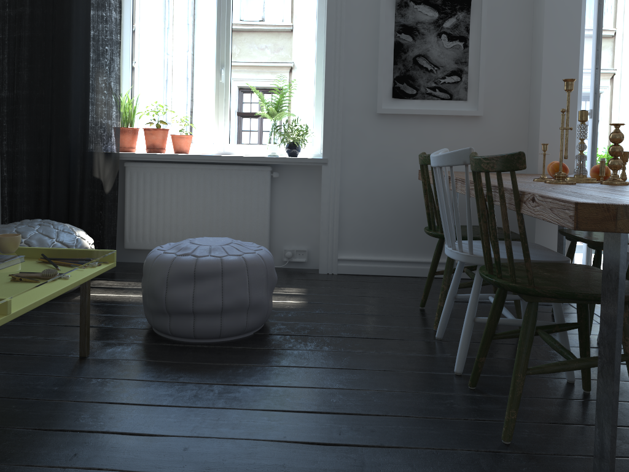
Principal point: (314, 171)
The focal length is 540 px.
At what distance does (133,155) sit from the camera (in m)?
3.62

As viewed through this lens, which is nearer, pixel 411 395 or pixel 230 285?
pixel 411 395

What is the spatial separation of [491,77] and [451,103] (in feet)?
1.00

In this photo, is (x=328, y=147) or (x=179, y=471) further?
(x=328, y=147)

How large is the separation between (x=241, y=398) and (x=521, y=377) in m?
0.87

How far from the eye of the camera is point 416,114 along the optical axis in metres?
3.53

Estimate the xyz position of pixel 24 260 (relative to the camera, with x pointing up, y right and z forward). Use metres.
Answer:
(-1.31, -4.27, 7.96)

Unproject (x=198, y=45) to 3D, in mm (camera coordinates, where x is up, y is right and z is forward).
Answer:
(952, -882, 4100)

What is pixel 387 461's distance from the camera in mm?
1434

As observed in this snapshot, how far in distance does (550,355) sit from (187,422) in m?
1.49

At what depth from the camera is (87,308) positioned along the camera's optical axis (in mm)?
2061

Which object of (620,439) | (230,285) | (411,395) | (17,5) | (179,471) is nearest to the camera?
(179,471)

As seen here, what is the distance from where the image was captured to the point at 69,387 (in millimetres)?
1809

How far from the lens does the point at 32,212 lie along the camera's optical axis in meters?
3.55

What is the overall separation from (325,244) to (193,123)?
4.63ft

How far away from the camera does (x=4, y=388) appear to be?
1.79 metres

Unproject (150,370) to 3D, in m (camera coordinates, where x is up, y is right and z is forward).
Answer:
(-0.72, -0.60, 1.97)

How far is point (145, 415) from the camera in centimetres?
164

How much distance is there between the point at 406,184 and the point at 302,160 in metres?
0.71

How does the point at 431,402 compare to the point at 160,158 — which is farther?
the point at 160,158

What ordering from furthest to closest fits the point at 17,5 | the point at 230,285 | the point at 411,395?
the point at 17,5, the point at 230,285, the point at 411,395

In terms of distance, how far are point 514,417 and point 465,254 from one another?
0.64 m

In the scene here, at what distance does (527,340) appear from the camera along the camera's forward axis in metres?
1.55
